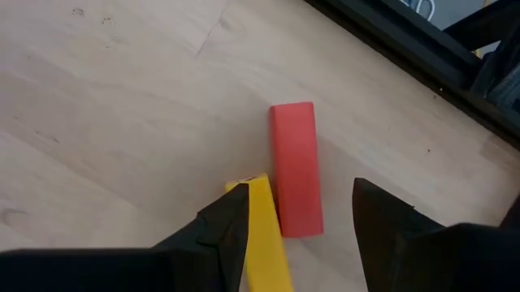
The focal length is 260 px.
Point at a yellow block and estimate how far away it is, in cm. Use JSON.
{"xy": [266, 259], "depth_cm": 14.3}
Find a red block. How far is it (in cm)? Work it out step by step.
Pixel: (293, 128)
Edge pixels: (291, 104), (302, 236)
Span in pixels = sqrt((302 - 291)^2 + (236 - 104)^2) = 132 px
True span: about 7.3 cm
Distance from the camera = focal length * true span / span in pixels = 260 * 7.3 / 132 = 14.4 cm
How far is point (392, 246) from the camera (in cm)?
6.6
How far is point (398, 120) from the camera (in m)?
0.159
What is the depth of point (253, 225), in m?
0.141
